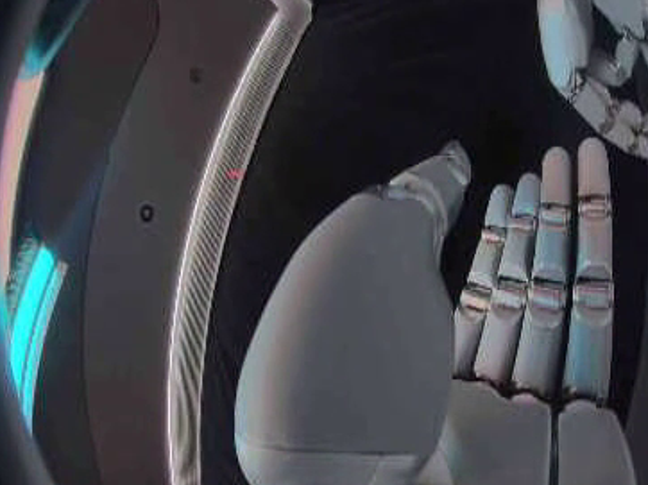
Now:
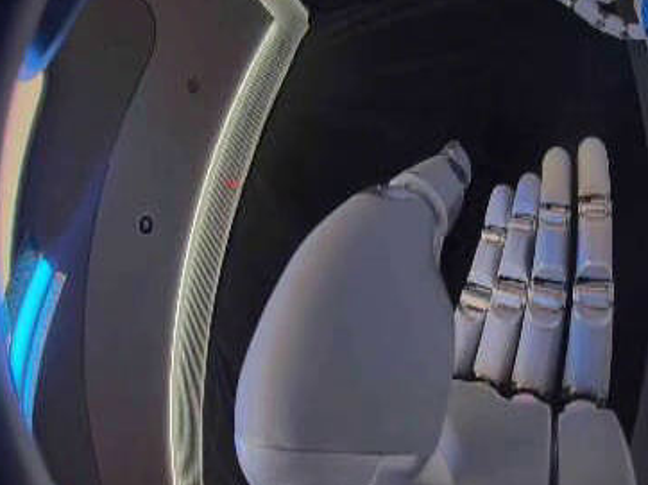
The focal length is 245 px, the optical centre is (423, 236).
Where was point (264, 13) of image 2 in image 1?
[267, 3]
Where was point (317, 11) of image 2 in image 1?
[321, 3]
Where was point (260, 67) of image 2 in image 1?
[262, 58]
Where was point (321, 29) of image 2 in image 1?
[324, 21]
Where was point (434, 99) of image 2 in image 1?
[435, 96]
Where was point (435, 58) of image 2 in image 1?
[438, 55]
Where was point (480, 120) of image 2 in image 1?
[481, 119]
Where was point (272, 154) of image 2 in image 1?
[273, 146]
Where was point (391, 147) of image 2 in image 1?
[392, 143]
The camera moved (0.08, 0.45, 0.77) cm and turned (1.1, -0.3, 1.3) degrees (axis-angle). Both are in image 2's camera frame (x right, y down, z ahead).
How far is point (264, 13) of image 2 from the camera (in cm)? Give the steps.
Match in image 1: (267, 3)
Lens distortion: too large to triangulate
Estimated depth ≈ 111.7 cm
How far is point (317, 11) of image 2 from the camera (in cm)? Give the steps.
Match in image 1: (321, 3)
Lens distortion: too large to triangulate
Estimated depth ≈ 139.4 cm
